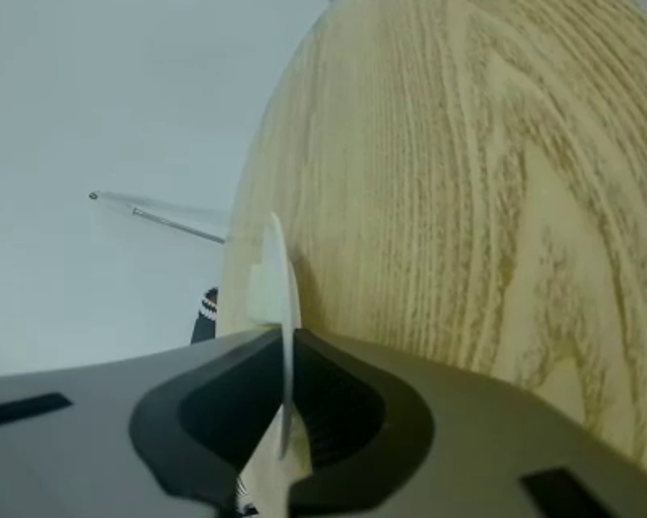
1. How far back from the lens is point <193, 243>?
86.8 cm
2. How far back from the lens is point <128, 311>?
92.0 cm
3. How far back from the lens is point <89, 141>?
51.6 cm
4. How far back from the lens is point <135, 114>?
53.8 cm
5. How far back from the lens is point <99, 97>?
45.9 cm
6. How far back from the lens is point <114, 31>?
36.5 cm
